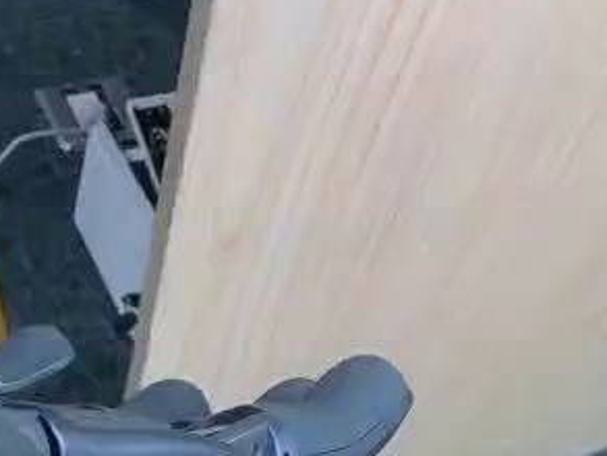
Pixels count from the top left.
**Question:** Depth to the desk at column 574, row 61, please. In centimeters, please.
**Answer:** 40.4 centimeters

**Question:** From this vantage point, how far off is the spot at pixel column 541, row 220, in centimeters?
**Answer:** 50.9 centimeters

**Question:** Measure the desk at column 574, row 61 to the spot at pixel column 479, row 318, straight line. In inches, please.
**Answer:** 8.3 inches

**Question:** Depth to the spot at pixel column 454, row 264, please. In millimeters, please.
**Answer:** 502 millimeters

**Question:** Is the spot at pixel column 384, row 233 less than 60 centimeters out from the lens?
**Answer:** Yep

